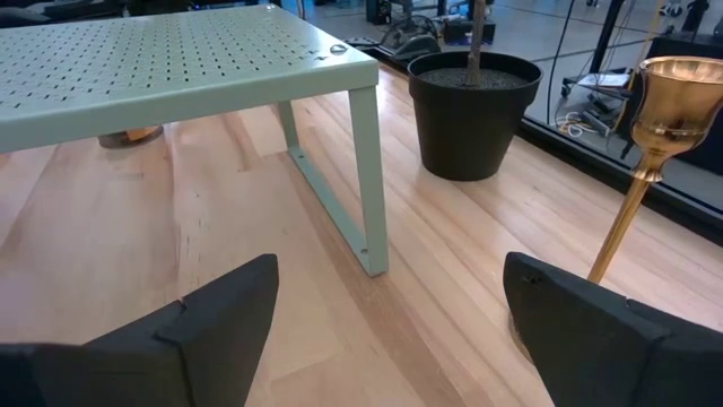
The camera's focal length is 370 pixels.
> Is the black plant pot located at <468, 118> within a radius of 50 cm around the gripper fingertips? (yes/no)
yes
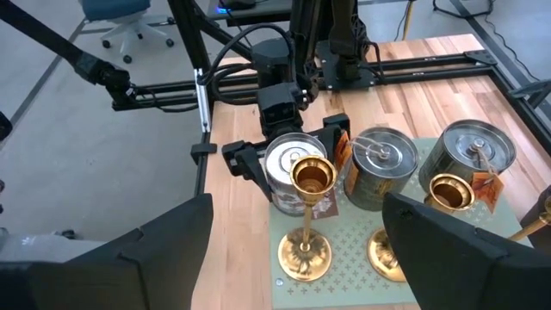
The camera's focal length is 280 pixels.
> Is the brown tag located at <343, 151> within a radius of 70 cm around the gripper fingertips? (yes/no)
yes
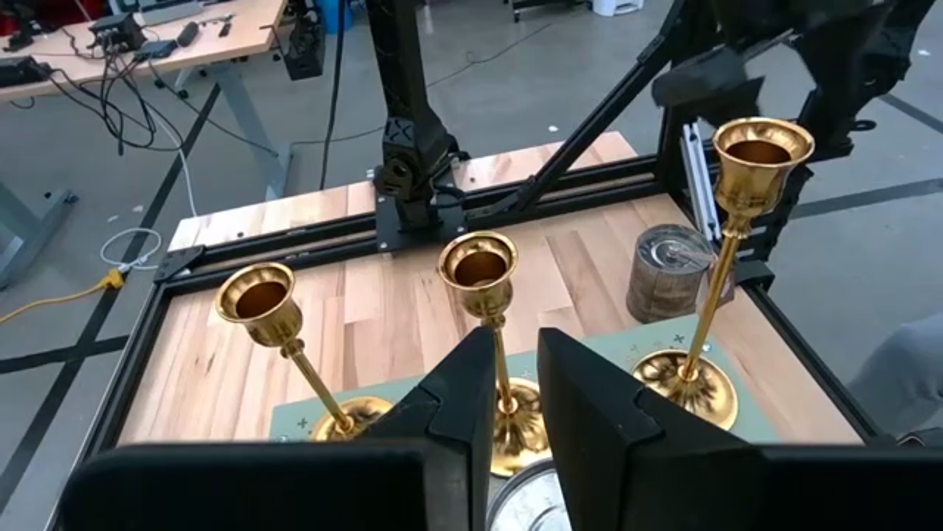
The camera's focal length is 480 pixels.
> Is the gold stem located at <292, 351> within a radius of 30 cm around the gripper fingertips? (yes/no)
yes
